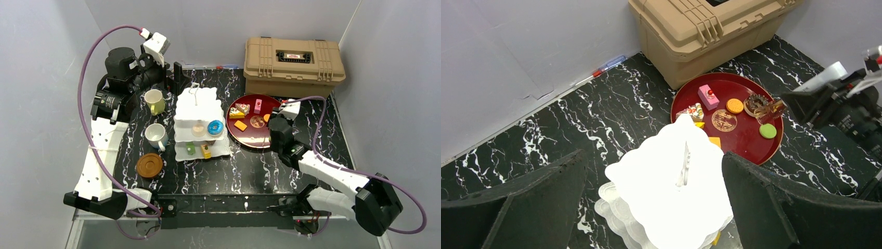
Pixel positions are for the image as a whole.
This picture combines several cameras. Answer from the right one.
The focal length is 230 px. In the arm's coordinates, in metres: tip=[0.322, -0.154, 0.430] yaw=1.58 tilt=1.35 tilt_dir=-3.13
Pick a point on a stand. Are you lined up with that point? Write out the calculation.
Stand: pixel (664, 179)
Spot straight below the gripper: (652, 196)
Offset right in the image ≈ 0.016 m
Offset up in the image ≈ 0.022 m
Image right, in the arm's axes = (cos(yaw), sin(yaw)) = (cos(1.58), sin(1.58)) = (-0.009, 1.000)
Image up, in the arm's axes = (-sin(yaw), cos(yaw)) = (-1.000, -0.009)
Move = offset right · image right + offset up · image up = 0.016 · (-0.009, 1.000) + 0.022 · (-1.000, -0.009) = (-0.022, 0.016) m
New position = tip + move = (0.322, -0.154) + (-0.022, 0.016) = (0.300, -0.138) m
Length of the move = √((-0.022)² + 0.016²) = 0.027 m
Lined up (within 0.02 m)? 0.027 ≥ 0.02, so no
